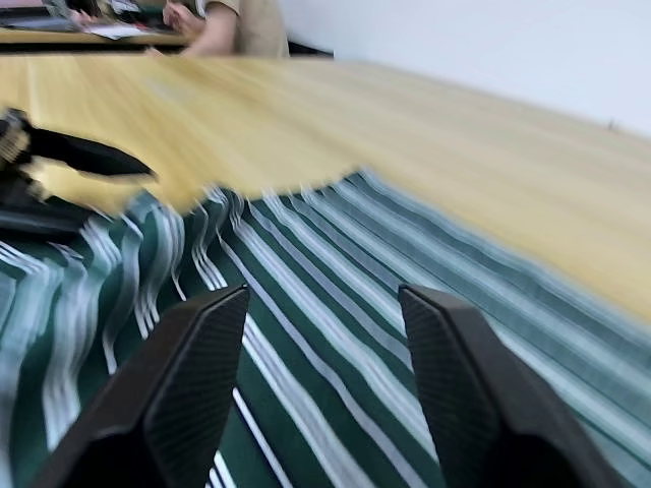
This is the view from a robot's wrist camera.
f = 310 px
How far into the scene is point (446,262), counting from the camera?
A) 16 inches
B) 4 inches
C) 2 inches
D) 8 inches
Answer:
D
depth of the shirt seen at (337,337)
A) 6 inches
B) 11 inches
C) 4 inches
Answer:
A
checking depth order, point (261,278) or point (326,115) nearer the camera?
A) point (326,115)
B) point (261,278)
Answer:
B
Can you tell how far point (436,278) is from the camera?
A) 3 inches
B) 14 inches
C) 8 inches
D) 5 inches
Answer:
C
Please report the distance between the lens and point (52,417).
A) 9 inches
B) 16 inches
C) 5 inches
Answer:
C
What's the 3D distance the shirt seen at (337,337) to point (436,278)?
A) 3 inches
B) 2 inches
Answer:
A
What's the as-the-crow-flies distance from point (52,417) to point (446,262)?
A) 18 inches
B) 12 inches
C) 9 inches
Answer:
C
